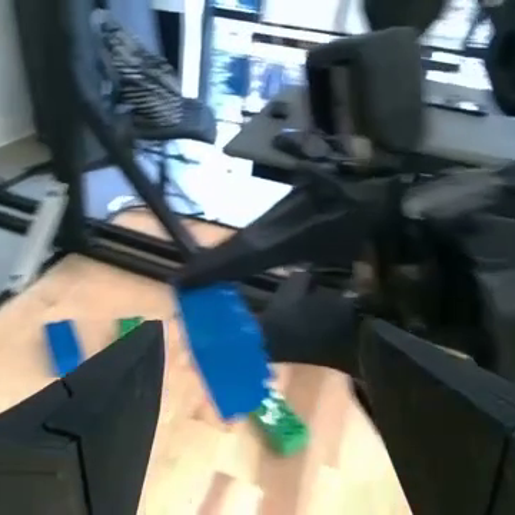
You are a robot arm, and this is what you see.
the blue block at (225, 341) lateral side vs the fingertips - left
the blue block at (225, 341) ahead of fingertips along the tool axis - 0.04 meters
